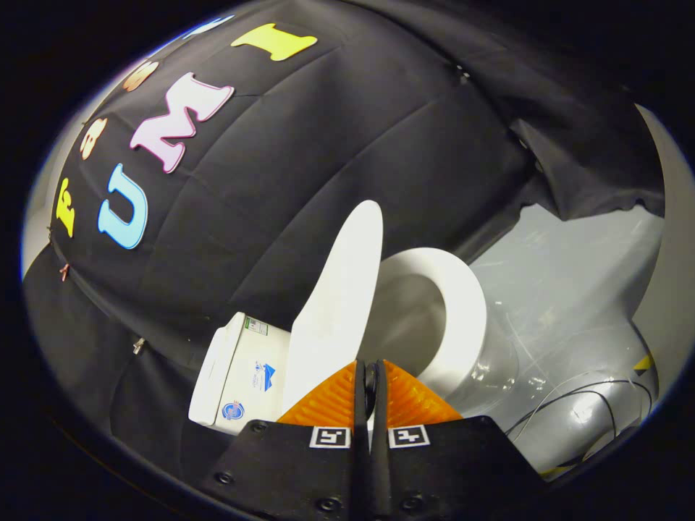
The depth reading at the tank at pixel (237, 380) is 397 mm.
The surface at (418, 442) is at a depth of 53 mm.
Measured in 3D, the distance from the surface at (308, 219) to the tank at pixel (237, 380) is 544 mm.
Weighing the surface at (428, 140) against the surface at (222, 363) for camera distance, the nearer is the surface at (222, 363).
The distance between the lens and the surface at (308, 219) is 717 mm.
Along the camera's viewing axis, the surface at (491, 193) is 732 mm out.
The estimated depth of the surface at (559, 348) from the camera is 378 mm.
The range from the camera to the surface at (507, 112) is 518 mm.
